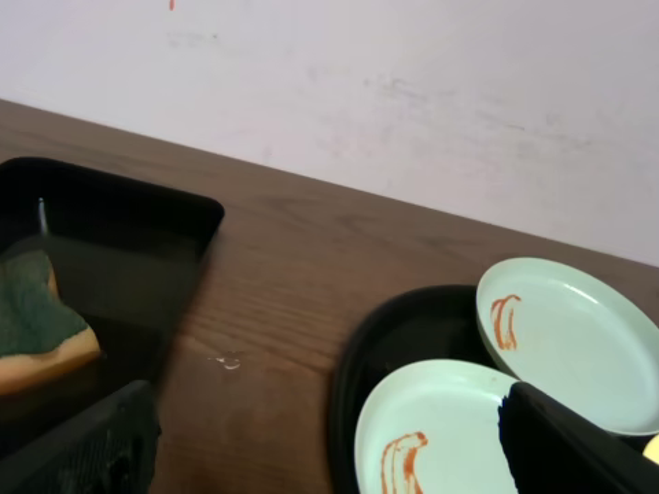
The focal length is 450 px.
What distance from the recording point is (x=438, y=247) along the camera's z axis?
538mm

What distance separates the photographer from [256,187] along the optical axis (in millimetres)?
546

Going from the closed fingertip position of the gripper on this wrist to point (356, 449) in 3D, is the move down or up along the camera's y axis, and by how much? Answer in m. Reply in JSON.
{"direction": "down", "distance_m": 0.085}

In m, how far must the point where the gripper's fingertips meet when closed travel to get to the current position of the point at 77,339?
0.226

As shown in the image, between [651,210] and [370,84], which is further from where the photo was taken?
[651,210]

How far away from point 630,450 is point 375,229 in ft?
1.543

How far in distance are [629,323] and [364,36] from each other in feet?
1.343

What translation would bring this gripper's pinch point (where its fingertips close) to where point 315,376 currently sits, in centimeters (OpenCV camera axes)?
(-0.9, 5.9, 22.3)

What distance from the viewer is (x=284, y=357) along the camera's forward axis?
12.80 inches

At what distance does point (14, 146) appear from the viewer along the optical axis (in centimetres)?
47.7

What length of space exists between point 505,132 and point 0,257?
558mm

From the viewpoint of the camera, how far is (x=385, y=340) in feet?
1.197

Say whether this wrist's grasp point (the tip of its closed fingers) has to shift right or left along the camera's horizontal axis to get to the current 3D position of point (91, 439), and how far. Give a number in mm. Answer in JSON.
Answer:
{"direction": "left", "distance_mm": 37}

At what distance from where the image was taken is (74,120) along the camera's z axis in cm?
57.4

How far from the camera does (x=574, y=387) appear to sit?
0.364 meters

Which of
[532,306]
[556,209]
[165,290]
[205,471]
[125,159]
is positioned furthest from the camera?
[556,209]

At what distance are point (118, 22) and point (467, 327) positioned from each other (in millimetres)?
504

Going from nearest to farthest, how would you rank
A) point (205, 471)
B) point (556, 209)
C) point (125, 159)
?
point (205, 471)
point (125, 159)
point (556, 209)

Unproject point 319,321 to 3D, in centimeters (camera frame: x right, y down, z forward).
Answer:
(-0.8, 6.2, 36.8)

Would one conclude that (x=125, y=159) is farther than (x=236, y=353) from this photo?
Yes

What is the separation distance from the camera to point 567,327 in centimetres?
41.8

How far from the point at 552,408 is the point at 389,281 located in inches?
14.44

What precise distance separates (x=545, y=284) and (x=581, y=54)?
0.291m

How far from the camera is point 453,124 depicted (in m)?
0.570

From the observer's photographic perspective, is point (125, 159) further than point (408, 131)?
No

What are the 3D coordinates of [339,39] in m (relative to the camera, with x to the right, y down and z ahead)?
(0.012, -0.241, 0.514)

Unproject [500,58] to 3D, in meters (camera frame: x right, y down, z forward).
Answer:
(0.203, -0.225, 0.527)
